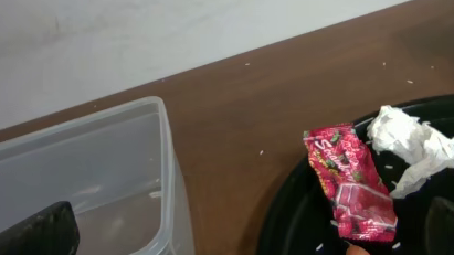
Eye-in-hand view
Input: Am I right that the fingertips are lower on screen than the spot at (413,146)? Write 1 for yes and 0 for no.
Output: 1
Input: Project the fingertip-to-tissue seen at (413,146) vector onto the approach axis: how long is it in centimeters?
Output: 19.2
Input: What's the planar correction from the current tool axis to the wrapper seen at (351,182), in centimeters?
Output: right 8.4 and down 13.2
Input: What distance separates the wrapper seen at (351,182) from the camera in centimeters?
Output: 30.7
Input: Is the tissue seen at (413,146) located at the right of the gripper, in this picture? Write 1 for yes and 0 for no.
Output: 1
